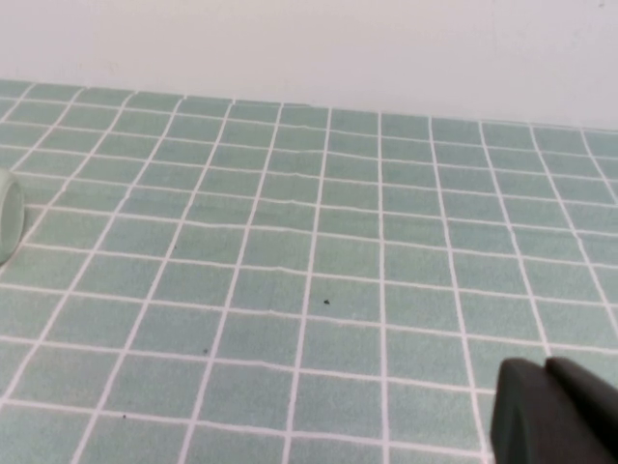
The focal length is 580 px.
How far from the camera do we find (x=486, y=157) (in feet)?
1.75

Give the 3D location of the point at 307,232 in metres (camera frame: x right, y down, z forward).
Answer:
(0.000, -0.009, 0.427)

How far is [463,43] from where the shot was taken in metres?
0.54

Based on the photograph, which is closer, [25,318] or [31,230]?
[25,318]

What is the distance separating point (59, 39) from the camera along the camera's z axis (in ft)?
1.85

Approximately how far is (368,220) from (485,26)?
0.737 ft

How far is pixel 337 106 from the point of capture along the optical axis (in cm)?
58.7

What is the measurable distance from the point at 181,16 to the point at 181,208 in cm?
20.9

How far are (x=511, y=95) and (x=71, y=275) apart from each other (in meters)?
0.43

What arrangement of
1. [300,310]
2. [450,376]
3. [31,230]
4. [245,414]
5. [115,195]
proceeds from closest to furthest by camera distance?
[245,414] < [450,376] < [300,310] < [31,230] < [115,195]

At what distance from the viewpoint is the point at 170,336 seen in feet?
1.11

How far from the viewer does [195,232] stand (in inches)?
16.44

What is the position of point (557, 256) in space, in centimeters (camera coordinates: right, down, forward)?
(18.0, 0.9, 42.4)

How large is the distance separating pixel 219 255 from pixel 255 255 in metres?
0.02

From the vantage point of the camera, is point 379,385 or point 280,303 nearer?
point 379,385

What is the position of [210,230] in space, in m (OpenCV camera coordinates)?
(-0.070, -0.010, 0.421)

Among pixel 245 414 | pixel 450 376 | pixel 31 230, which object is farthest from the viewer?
pixel 31 230

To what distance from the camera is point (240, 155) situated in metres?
0.51

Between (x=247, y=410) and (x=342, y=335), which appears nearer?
(x=247, y=410)

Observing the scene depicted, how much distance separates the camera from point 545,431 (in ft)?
0.28

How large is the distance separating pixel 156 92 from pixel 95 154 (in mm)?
128

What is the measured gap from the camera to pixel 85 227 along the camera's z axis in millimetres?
414

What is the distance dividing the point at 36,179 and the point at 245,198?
162 mm
